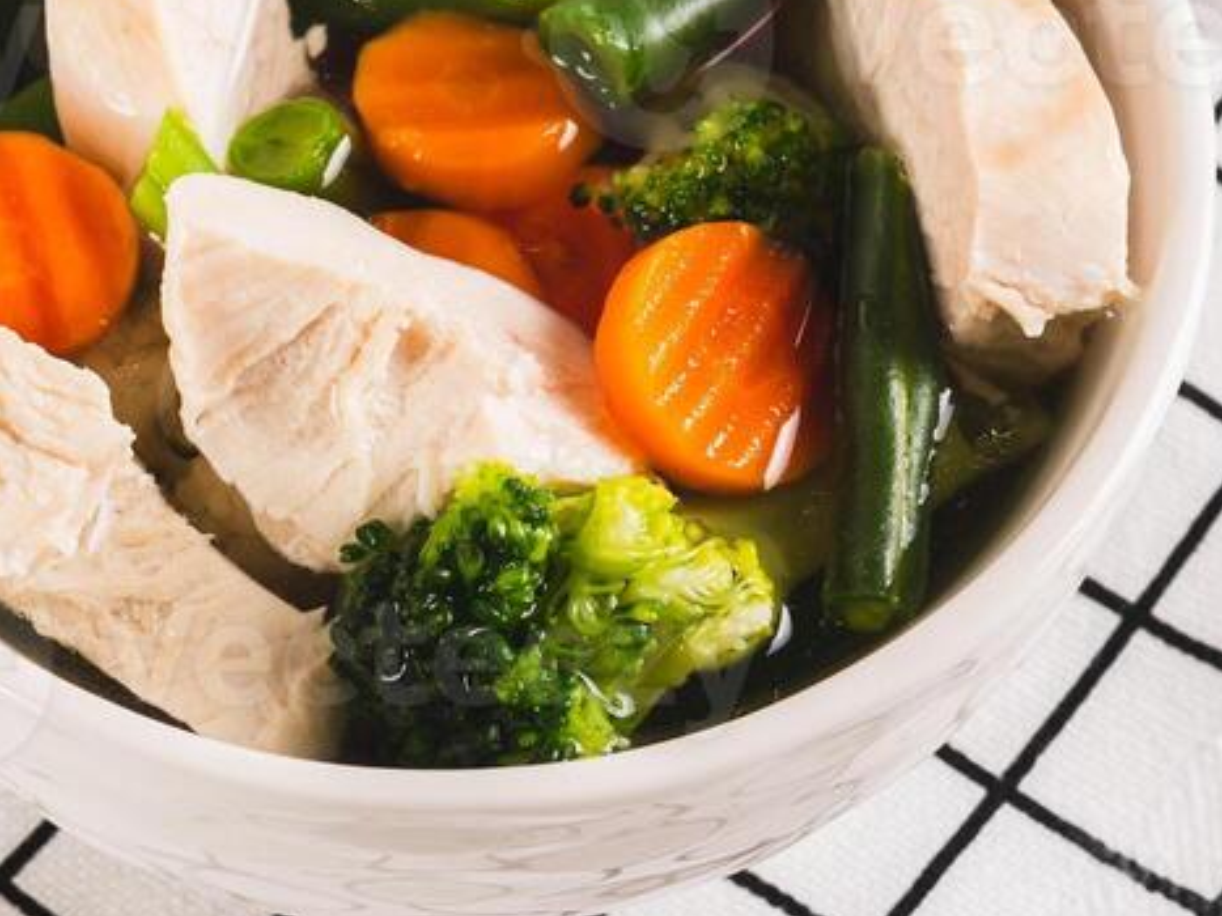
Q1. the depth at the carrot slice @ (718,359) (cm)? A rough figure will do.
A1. 38 cm.

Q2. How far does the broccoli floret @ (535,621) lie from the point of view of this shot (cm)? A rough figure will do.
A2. 35 cm.

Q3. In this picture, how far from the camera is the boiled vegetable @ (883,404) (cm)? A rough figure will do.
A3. 37 cm.

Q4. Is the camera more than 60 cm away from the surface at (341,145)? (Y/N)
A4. N.

